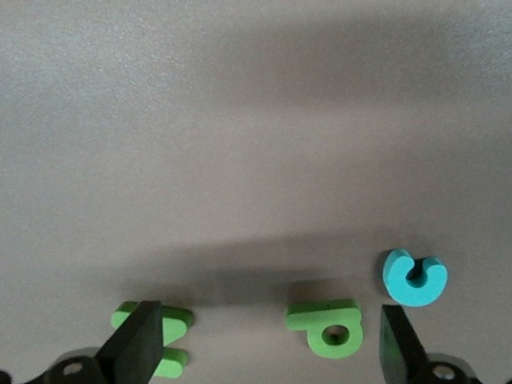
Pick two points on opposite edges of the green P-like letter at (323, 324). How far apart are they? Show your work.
True span: about 2.4 cm
Edges: (322, 302), (326, 356)
Span in the image = sqrt((326 - 322)^2 + (356 - 302)^2) = 54 px
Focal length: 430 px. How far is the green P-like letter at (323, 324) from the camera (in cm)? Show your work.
Distance = focal length * true span / span in the image = 430 * 2.4 / 54 = 19.1 cm
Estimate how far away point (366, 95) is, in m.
0.165
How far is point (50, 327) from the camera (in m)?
0.185
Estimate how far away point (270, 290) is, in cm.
18.4
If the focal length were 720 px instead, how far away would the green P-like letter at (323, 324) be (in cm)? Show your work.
Distance = focal length * true span / span in the image = 720 * 2.4 / 54 = 32.0 cm
